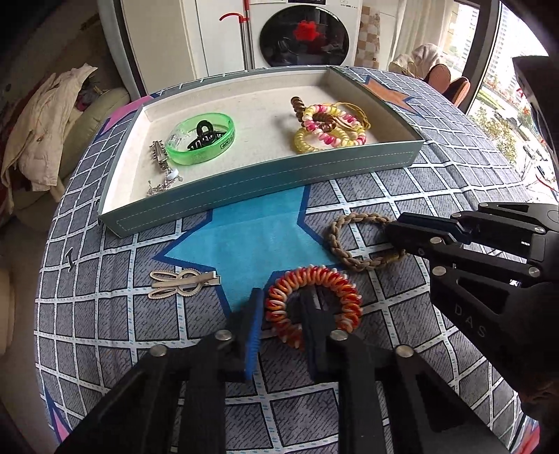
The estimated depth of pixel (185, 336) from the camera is 4.6 in.
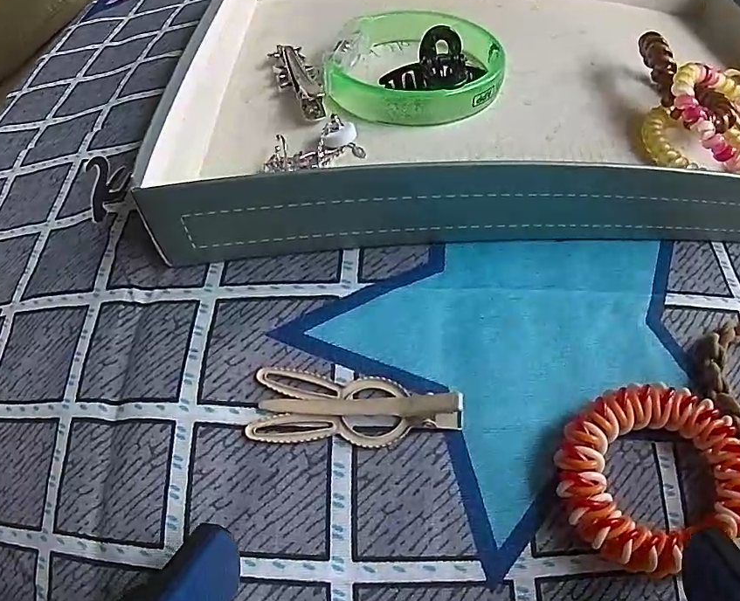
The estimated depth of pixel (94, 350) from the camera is 6.0 in.
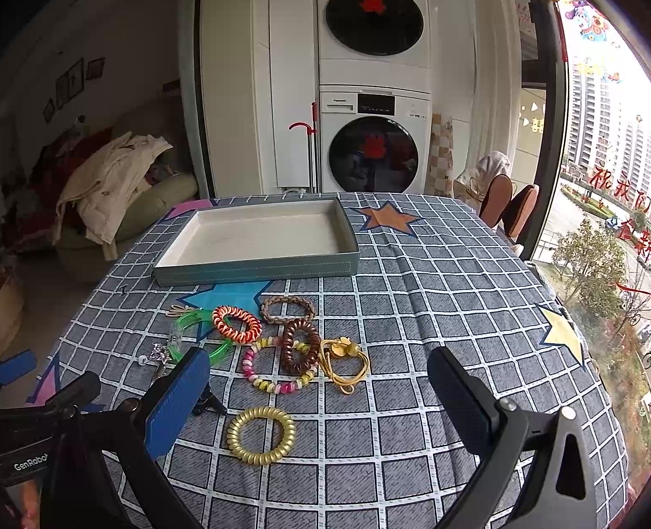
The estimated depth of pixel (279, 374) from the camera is 8.7 in.
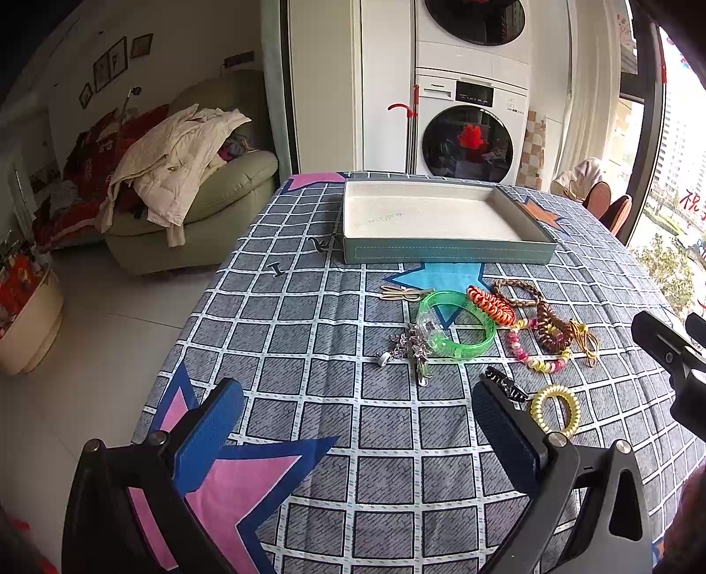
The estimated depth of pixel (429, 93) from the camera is 39.3 in.
